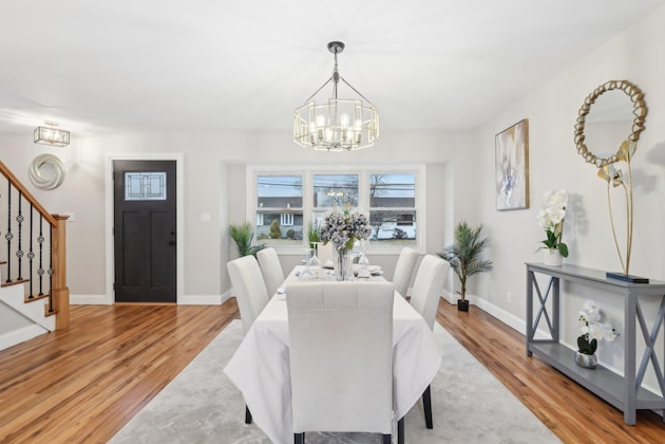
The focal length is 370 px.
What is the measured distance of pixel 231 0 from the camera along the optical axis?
219cm

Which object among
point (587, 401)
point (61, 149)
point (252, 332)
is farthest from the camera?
point (61, 149)

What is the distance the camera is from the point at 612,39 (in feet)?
8.76

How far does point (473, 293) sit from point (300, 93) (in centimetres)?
361

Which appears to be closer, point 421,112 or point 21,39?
point 21,39

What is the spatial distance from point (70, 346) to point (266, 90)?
310 centimetres

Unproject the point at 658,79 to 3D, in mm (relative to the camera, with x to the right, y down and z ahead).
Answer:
(2035, -888, 2310)

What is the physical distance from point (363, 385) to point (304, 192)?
4440 millimetres

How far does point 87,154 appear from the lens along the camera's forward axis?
535cm

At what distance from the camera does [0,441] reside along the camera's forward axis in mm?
2026

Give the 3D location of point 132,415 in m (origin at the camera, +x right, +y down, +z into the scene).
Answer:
(-1.23, 1.19, 2.28)

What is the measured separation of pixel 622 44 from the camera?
260 cm

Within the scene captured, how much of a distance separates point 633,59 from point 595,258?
1.42m

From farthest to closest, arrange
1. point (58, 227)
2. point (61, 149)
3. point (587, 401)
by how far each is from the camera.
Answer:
1. point (61, 149)
2. point (58, 227)
3. point (587, 401)

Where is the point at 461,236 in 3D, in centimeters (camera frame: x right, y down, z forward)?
(169, 18, 484)

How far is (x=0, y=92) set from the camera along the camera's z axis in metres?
3.71

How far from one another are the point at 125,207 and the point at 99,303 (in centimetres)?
142

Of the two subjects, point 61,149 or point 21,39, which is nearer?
point 21,39

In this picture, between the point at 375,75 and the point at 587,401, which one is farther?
the point at 375,75

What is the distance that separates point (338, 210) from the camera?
2492mm

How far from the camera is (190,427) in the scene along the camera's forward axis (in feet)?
7.06

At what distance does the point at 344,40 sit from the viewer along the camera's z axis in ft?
8.70

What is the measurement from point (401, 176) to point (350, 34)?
3.54m
